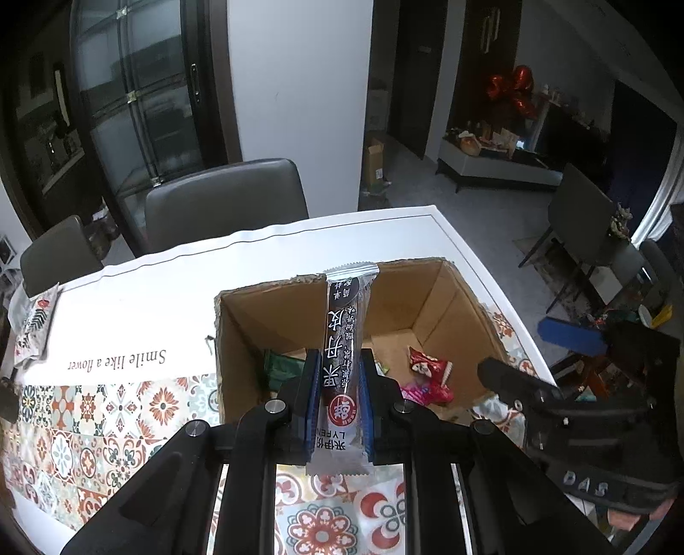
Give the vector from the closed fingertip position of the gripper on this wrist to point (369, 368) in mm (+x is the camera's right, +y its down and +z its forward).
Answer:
(13, -3, -27)

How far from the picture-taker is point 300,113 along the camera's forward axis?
96.2 centimetres

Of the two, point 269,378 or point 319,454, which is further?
point 269,378

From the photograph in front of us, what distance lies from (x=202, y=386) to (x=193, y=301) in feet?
0.51

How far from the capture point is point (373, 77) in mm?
2412

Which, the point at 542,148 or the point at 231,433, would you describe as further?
the point at 542,148

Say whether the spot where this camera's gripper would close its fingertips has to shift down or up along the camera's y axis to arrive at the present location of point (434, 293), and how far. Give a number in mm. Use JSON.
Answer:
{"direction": "up", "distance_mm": 31}

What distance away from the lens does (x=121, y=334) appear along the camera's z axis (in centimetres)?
34.4

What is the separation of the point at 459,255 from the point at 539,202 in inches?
107.76

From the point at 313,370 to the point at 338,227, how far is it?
1.460ft

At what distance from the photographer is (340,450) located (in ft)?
0.33

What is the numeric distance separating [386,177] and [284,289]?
85.78 inches

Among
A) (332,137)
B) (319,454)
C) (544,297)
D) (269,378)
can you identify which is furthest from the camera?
(544,297)

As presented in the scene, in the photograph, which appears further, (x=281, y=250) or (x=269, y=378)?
(x=281, y=250)

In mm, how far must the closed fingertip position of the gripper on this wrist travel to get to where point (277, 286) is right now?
119

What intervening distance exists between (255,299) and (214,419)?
185 millimetres

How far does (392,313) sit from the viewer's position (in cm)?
31.4

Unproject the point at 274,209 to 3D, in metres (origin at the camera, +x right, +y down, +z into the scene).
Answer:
(-0.138, -0.173, 0.532)

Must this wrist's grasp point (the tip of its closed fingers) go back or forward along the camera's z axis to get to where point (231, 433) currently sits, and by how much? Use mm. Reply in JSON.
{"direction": "back", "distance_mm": 61}

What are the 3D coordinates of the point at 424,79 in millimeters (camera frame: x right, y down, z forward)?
(856, -2118, 1902)

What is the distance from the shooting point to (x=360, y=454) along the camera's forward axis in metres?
0.10

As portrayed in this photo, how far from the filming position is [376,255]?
0.47m

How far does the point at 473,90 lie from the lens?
1555 mm

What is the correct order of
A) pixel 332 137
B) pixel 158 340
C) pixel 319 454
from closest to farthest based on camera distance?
pixel 319 454 → pixel 158 340 → pixel 332 137

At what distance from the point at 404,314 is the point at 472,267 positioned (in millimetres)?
235

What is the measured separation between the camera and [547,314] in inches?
49.38

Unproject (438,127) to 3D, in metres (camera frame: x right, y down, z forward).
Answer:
(0.938, -1.544, 2.005)
